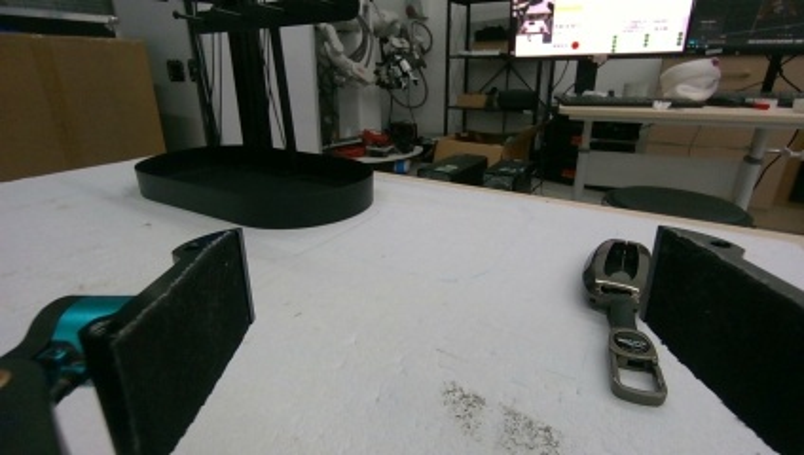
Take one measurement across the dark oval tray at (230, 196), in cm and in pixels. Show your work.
Real size ≈ 25.0 cm
Edges: (138, 176), (372, 198)
Size in pixels = √((372 − 138)² + (198 − 176)²) = 235 px
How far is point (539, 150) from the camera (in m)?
2.833
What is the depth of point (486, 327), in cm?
22.3
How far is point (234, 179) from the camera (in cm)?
51.1
